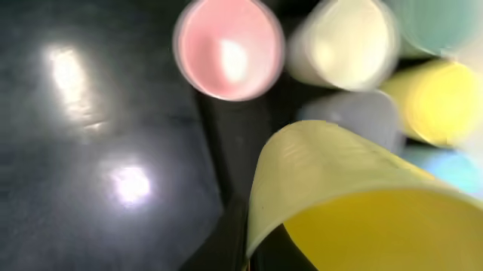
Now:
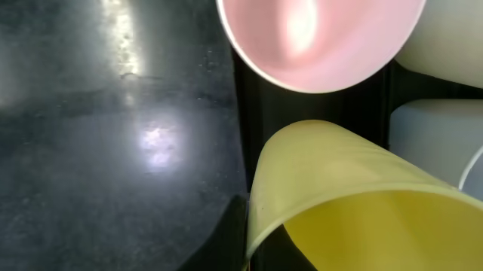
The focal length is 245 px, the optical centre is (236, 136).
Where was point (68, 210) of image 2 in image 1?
[79, 220]
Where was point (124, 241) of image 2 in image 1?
[126, 238]
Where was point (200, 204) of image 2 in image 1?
[182, 198]
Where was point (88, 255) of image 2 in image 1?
[97, 256]
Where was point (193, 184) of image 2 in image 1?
[176, 183]
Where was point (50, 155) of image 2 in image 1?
[63, 177]
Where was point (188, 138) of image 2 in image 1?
[168, 149]
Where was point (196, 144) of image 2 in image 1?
[174, 153]
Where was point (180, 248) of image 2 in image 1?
[172, 236]
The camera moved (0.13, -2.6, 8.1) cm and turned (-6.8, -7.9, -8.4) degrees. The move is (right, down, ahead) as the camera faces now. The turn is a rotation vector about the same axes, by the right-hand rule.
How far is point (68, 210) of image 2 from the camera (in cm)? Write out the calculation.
Same point in image 1: (79, 220)
Lens distortion: small
With the camera's turn undone = (79, 220) rotated by (6.8, 7.9, 8.4) degrees = (119, 165)
Disparity in x = 119 - 68 = 51 px
Pixels from centre = 119 - 236 = -117 px
Depth = (focal length * move right - pixels from centre * move ahead) / disparity = (245 * 0.13 - (-117) * 8.1) / 51 = (31.85 - (-947.7)) / 51 = 979.55 / 51 = 19.2 cm
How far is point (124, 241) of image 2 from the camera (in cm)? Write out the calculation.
Same point in image 1: (126, 238)
Lens distortion: small
With the camera's turn undone = (126, 238) rotated by (6.8, 7.9, 8.4) degrees = (157, 188)
Disparity in y = 188 - 241 = -53 px
Pixels from centre = 188 - 136 = 52 px
Depth = (focal length * move down - pixels from centre * move ahead) / disparity = (245 * (-2.6) - 52 * 8.1) / (-53) = (-637 - 421.2) / (-53) = -1058.2 / (-53) = 20.0 cm
